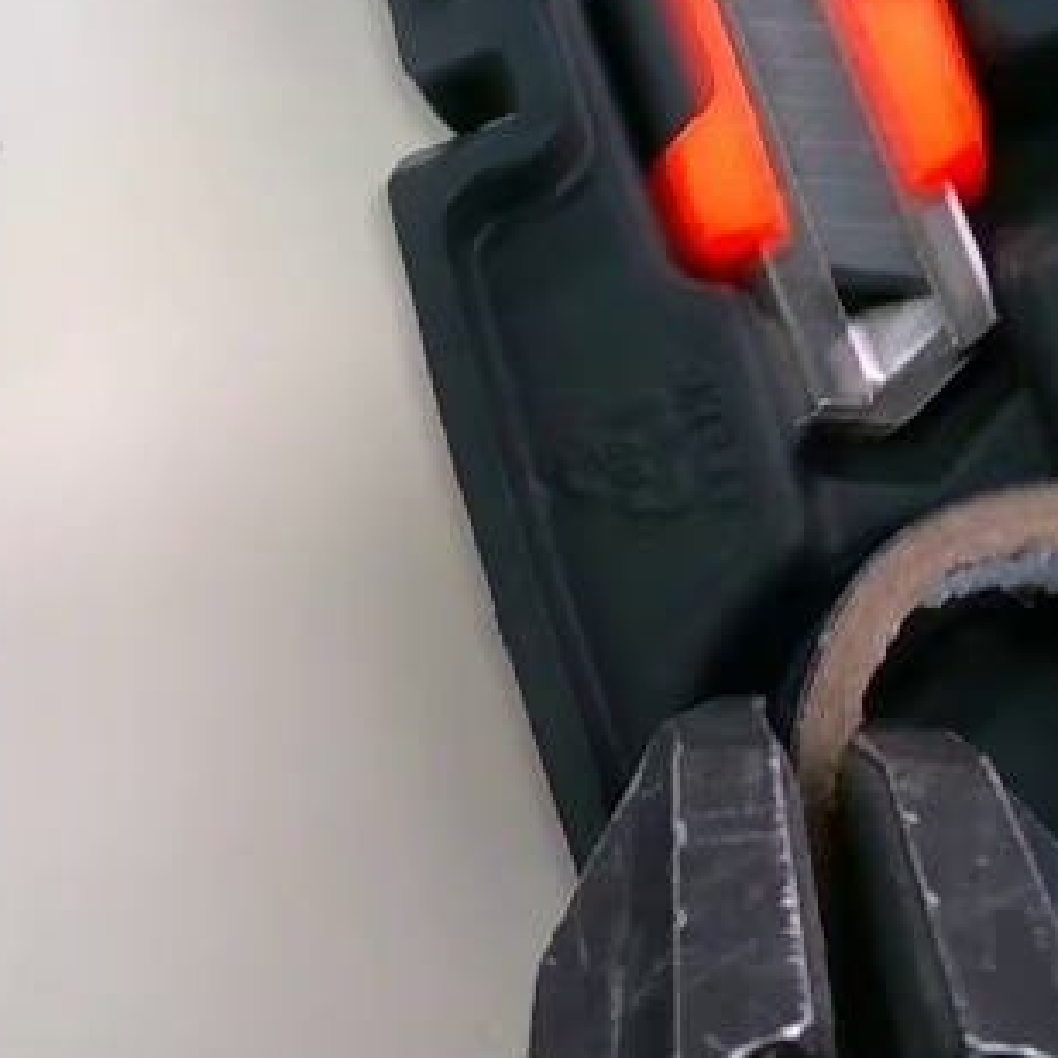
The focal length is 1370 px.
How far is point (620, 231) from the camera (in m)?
0.112
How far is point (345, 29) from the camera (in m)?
0.157
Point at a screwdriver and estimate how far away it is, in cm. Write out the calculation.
Pixel: (784, 32)
Edges: (652, 182), (978, 99)
Apparent size = sqrt((978 - 652)^2 + (182 - 99)^2) = 336 px
Physical size: about 3.0 cm
Depth = focal length * physical size / apparent size = 1370 * 3.0 / 336 = 12.2 cm
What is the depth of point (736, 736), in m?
0.093
